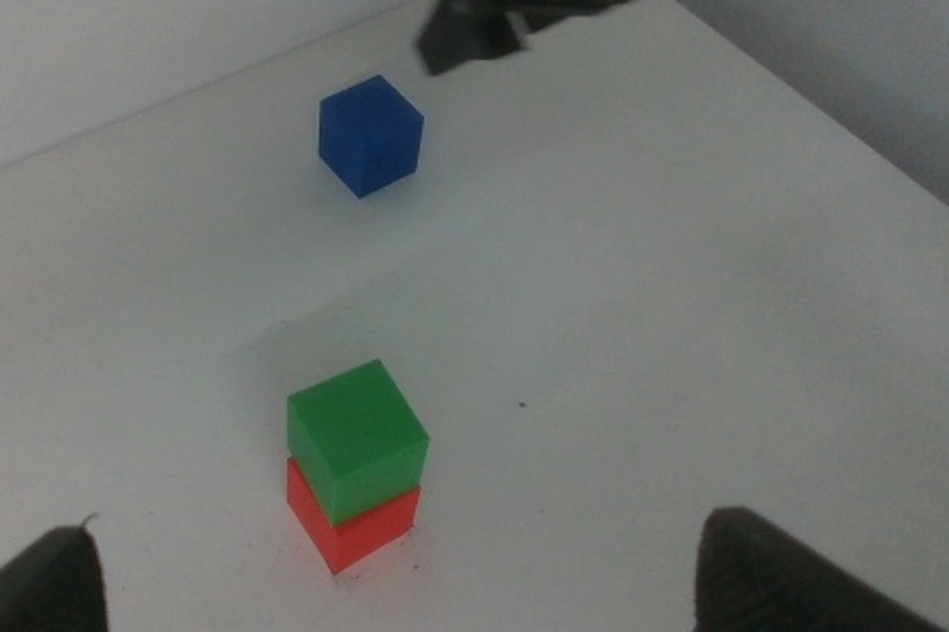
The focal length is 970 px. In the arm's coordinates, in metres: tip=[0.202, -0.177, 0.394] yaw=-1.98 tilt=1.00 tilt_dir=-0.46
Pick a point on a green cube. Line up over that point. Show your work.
Green cube: pixel (358, 431)
Where the gripper would land: below the image
Error right in the image ≈ 0.008 m
Error up in the image ≈ 0.175 m
Image right, in the arm's axes = (cos(yaw), sin(yaw)) = (cos(-1.98), sin(-1.98)) = (-0.398, -0.917)
Image up, in the arm's axes = (-sin(yaw), cos(yaw)) = (0.917, -0.398)
Move = error right × image right + error up × image up = 0.008 × (-0.398, -0.917) + 0.175 × (0.917, -0.398) = (0.157, -0.077) m
New position = tip + move = (0.202, -0.177) + (0.157, -0.077) = (0.359, -0.254) m
Distance to move = √(0.157² + (-0.077)²) = 0.175 m
Lined up to begin with (within 0.02 m)? 0.175 ≥ 0.02, so no
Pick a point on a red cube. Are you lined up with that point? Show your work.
Red cube: pixel (360, 536)
Where the gripper would land: below the image
Error right in the image ≈ 0.012 m
Error up in the image ≈ 0.157 m
Image right, in the arm's axes = (cos(yaw), sin(yaw)) = (cos(-1.98), sin(-1.98)) = (-0.398, -0.917)
Image up, in the arm's axes = (-sin(yaw), cos(yaw)) = (0.917, -0.398)
Move = error right × image right + error up × image up = 0.012 × (-0.398, -0.917) + 0.157 × (0.917, -0.398) = (0.139, -0.073) m
New position = tip + move = (0.202, -0.177) + (0.139, -0.073) = (0.341, -0.250) m
Distance to move = √(0.139² + (-0.073)²) = 0.157 m
Lined up (within 0.02 m)? 0.157 ≥ 0.02, so no
